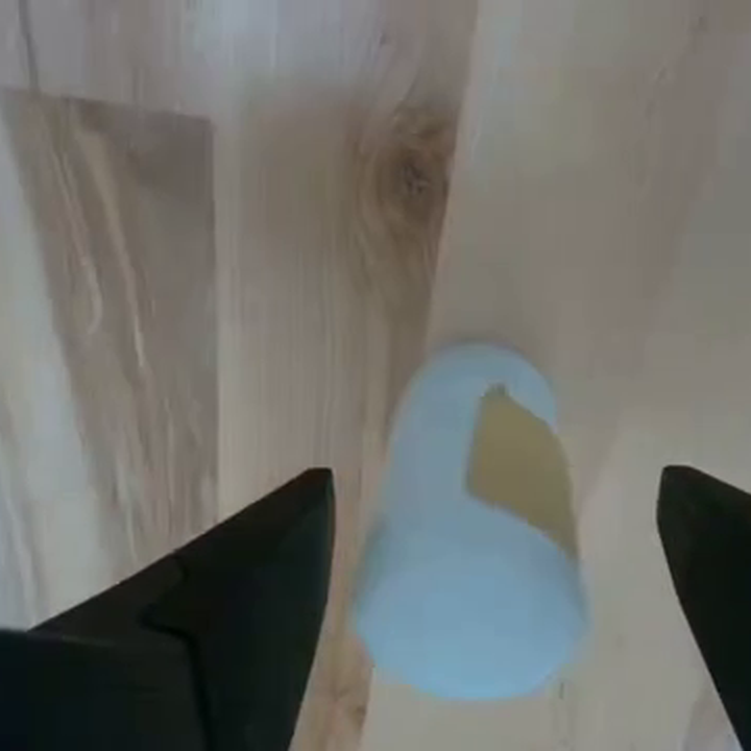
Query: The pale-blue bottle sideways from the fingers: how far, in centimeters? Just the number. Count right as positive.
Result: -0.6
